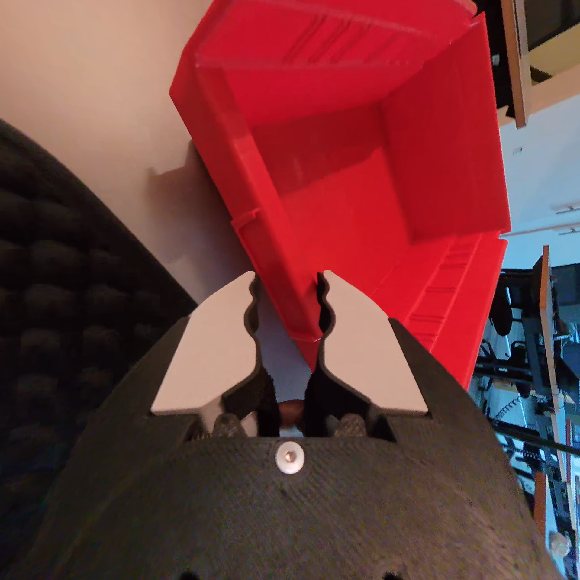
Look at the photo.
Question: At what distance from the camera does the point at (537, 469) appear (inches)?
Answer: 120.8 in.

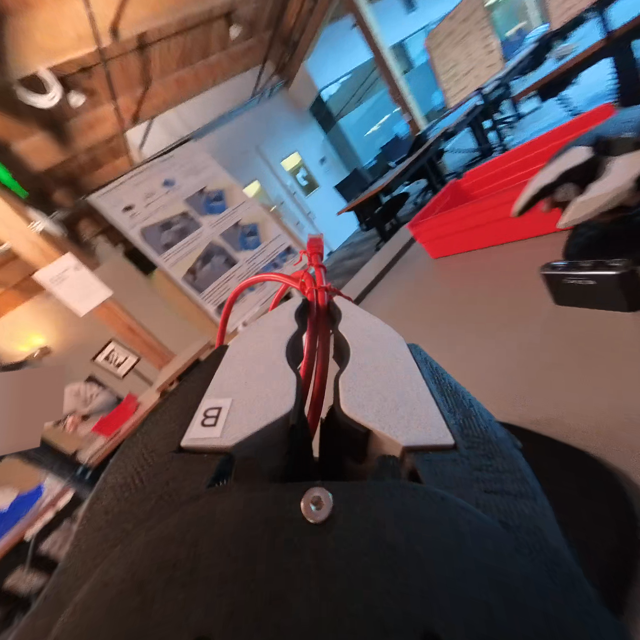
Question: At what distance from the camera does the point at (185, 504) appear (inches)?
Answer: 2.0 in.

